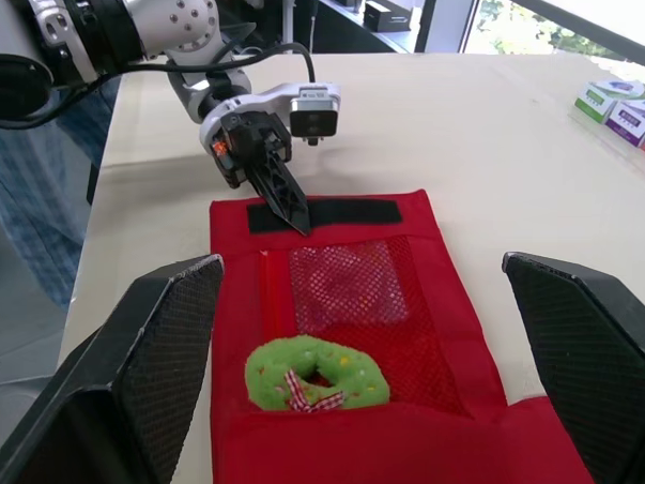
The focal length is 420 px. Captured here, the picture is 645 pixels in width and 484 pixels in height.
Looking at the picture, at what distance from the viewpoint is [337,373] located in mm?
238

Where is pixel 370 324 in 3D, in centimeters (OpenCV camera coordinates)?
(3.3, 5.6, 28.3)

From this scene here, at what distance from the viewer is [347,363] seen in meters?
0.240

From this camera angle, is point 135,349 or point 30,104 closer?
point 135,349

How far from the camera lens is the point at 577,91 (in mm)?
612

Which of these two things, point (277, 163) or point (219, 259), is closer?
point (219, 259)

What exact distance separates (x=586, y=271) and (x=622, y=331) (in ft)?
0.058

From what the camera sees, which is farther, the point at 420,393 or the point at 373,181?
the point at 373,181

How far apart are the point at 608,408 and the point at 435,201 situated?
0.338m

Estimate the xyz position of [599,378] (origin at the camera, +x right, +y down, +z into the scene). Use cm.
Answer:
(4.6, 2.3, 6.8)

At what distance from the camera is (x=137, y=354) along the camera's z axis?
60 millimetres

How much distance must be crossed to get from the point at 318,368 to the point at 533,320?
17.1 centimetres

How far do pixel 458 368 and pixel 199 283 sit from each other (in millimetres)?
217

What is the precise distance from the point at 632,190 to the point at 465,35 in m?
1.057

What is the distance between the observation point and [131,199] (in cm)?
37.0

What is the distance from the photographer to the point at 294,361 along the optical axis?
24.1cm

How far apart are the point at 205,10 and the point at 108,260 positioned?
0.218 metres

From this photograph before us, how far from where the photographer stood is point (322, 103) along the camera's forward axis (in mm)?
352

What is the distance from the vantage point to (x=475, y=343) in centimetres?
27.4

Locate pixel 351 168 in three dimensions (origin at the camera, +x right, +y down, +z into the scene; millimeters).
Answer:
(29, -75, 424)

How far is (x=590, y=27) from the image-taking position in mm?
860

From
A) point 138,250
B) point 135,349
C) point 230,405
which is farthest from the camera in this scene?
point 138,250

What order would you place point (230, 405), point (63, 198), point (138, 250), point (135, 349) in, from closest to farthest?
point (135, 349)
point (230, 405)
point (138, 250)
point (63, 198)
